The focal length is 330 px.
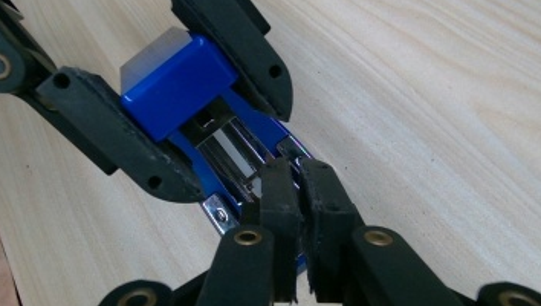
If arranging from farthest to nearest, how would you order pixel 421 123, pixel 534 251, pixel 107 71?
1. pixel 107 71
2. pixel 421 123
3. pixel 534 251

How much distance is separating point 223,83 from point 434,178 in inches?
4.63

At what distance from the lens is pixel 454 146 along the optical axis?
6.22 inches

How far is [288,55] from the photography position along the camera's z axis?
196 millimetres

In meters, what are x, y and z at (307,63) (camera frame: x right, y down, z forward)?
(0.021, -0.051, 0.191)

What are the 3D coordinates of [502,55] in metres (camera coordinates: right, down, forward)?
(0.118, -0.049, 0.172)

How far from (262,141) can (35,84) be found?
0.305 ft

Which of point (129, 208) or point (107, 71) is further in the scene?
point (107, 71)

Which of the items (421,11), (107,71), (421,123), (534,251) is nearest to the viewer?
(534,251)

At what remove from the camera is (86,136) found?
0.228 feet

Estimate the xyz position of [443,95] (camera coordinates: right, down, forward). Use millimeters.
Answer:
(87, -29, 169)

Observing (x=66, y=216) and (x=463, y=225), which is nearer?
(x=463, y=225)

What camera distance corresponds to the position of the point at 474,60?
174 millimetres

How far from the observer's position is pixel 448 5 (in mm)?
190

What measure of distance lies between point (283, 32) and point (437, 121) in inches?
3.99

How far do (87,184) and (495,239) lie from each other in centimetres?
20.6

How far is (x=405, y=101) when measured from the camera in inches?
6.75

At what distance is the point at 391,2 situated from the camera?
0.198 metres

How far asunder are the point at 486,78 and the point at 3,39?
0.192 metres

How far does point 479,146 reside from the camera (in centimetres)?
15.6

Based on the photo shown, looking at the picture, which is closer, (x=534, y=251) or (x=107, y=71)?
(x=534, y=251)

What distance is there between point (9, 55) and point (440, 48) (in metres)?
0.187

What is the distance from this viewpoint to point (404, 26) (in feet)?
0.623
